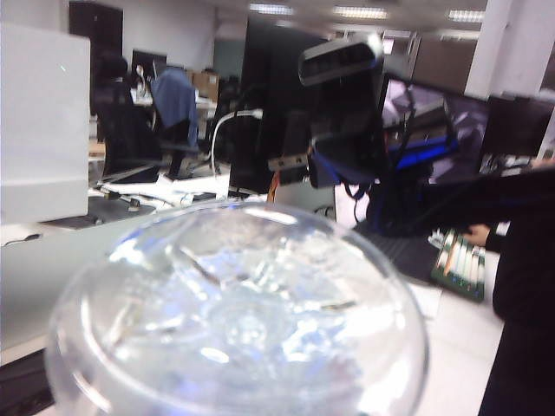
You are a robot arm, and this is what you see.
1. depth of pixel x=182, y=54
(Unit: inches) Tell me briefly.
In camera coordinates, pixel x=182, y=54 has a depth of 235.3 inches.
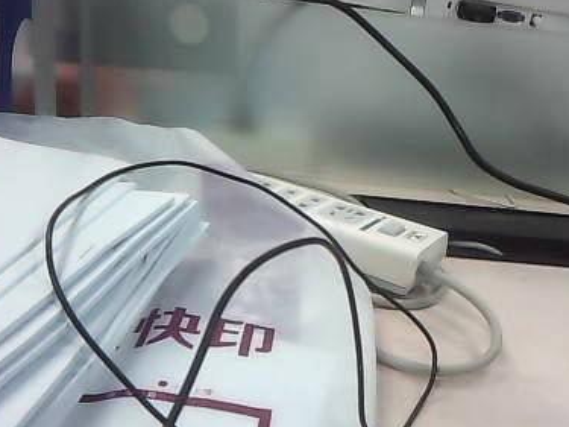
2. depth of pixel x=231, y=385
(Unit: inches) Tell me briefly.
In camera coordinates, pixel x=231, y=385 has a depth of 13.0 inches.
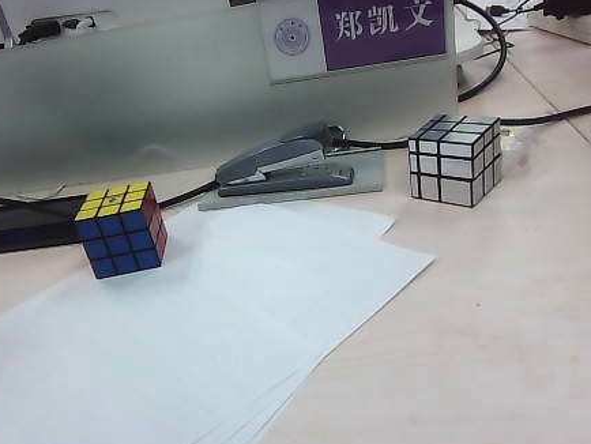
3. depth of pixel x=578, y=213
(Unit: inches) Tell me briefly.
In camera coordinates, pixel x=578, y=213 has a depth of 19.0 inches.
